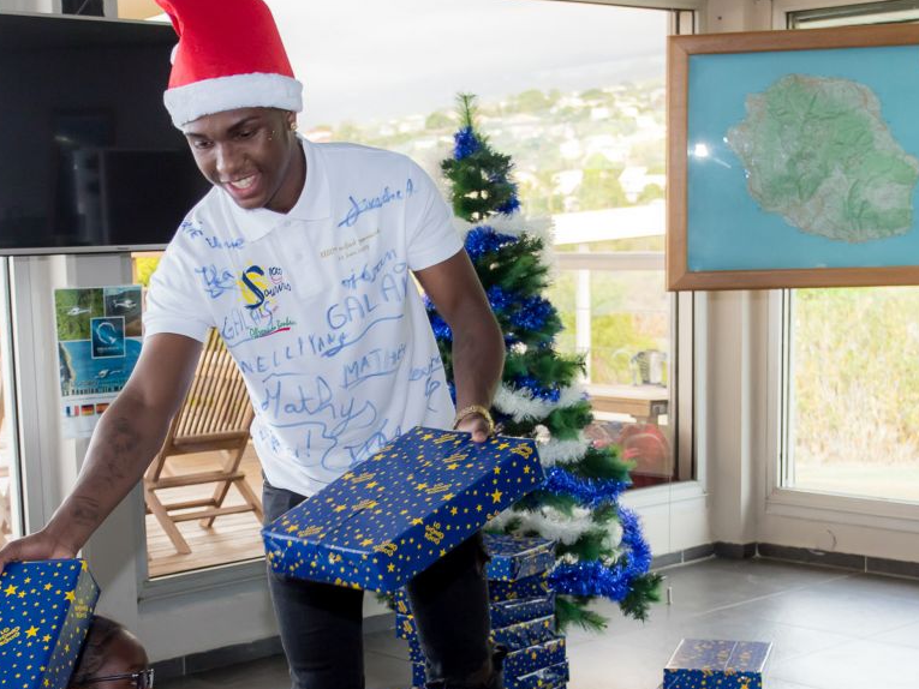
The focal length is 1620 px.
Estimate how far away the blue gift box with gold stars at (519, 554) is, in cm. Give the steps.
Opposite edges: (487, 556), (555, 559)
Real size: about 21.7 cm
Apparent size = sqrt((555 - 487)^2 + (559 - 556)^2) = 68 px
Depth = focal length * real size / apparent size = 1620 * 21.7 / 68 = 517.0 cm
